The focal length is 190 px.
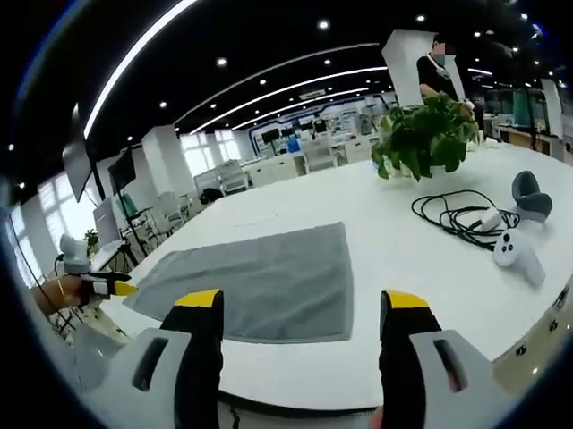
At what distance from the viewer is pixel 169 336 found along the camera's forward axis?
51 millimetres

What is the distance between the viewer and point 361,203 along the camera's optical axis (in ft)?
1.912

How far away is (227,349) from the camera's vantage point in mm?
227

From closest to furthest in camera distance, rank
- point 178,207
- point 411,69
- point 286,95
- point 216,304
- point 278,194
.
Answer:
point 216,304
point 278,194
point 411,69
point 178,207
point 286,95

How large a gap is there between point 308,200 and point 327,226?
254 millimetres

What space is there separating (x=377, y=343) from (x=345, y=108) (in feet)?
21.977

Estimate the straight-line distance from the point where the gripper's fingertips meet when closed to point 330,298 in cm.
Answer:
18.7

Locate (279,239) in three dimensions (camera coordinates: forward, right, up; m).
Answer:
(0.525, -0.047, -0.089)

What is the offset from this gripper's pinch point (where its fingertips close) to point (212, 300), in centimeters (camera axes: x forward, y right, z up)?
(-4.1, -5.7, 0.5)

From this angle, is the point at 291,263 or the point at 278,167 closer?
the point at 291,263

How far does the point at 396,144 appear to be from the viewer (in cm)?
50.7

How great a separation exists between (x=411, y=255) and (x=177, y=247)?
851 mm

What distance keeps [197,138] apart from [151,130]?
2.237 m

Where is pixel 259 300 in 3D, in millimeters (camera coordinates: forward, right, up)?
(322, -70, -174)

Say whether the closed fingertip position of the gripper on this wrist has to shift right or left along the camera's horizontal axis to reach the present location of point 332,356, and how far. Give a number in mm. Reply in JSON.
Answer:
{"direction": "right", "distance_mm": 35}

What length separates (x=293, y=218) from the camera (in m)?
0.636

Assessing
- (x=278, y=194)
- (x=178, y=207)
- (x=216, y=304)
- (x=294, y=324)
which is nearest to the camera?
(x=216, y=304)

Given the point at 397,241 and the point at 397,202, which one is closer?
the point at 397,241

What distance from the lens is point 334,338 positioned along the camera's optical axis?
21.2cm

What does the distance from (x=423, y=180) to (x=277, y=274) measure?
1.956 ft

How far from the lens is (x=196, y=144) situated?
5574 mm

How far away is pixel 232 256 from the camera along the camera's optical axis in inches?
20.11

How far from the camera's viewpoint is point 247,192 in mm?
1286

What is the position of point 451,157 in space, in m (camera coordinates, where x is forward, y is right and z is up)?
(0.379, 0.426, 0.139)

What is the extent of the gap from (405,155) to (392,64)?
3974mm

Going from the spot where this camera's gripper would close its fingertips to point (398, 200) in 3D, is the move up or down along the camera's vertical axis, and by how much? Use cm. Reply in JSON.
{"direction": "up", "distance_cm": 7.9}

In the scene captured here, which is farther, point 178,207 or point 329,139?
point 178,207
